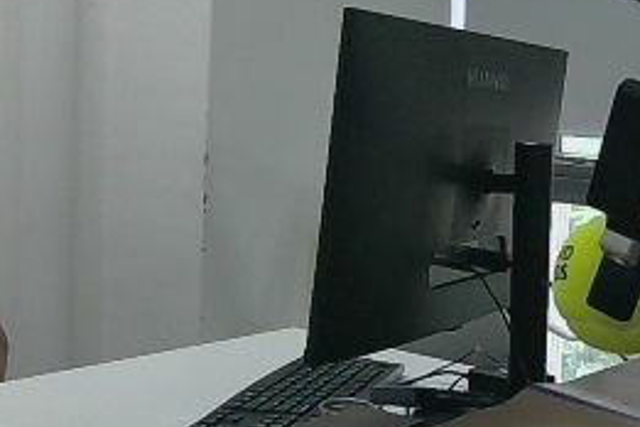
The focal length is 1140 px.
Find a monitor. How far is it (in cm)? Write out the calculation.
Position in the image: (432, 241)
Opposite edges: (427, 335), (460, 30)
Span in pixels = √((460 − 427)² + (335 − 30)²) = 307 px
Actual span ≈ 31.1 cm
Distance = focal length × actual span / span in pixels = 1140 × 31.1 / 307 = 115.5 cm
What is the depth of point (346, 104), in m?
0.974
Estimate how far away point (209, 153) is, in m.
2.324
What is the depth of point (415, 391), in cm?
120.1
